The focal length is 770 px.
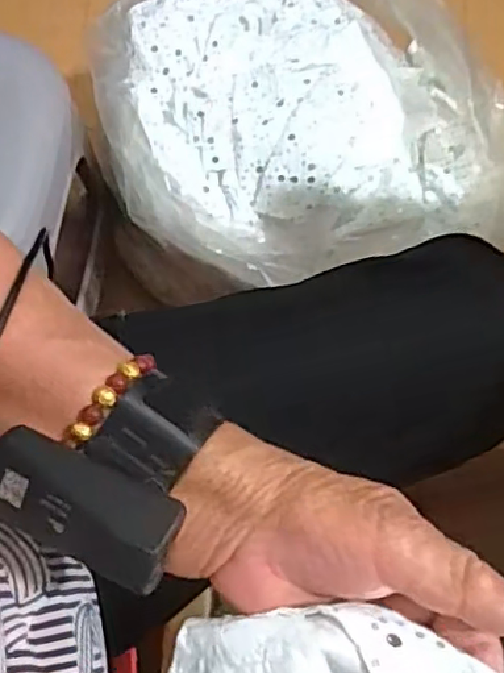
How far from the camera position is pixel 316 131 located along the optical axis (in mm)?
631

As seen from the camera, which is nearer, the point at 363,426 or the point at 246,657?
the point at 246,657

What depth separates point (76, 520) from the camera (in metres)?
0.247

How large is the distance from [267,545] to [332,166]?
1.349 ft

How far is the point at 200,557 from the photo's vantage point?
0.960ft

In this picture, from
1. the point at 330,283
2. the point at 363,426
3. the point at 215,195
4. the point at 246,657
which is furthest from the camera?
the point at 215,195

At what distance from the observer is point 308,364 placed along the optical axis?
38.4cm

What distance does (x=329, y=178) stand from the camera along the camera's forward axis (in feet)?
2.074

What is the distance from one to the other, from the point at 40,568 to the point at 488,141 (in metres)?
0.528

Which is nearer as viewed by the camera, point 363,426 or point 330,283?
point 363,426

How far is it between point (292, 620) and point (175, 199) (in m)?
0.377

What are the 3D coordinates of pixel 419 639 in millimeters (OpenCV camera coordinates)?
(59, 109, 284)

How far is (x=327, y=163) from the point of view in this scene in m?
0.629

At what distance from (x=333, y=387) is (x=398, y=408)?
33 millimetres

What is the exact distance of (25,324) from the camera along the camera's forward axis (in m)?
0.287

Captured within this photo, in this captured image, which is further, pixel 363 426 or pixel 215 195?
pixel 215 195

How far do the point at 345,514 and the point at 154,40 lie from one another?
1.626 feet

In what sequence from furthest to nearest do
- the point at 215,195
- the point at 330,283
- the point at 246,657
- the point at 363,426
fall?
the point at 215,195, the point at 330,283, the point at 363,426, the point at 246,657

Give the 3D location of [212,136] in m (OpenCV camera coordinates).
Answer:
(-0.034, -0.165, 0.635)

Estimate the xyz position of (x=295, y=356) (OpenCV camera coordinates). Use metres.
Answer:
(0.020, 0.010, 0.386)

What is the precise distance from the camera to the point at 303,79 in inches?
25.60

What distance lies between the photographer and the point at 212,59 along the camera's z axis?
0.654 metres

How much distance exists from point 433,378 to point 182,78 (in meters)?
0.382
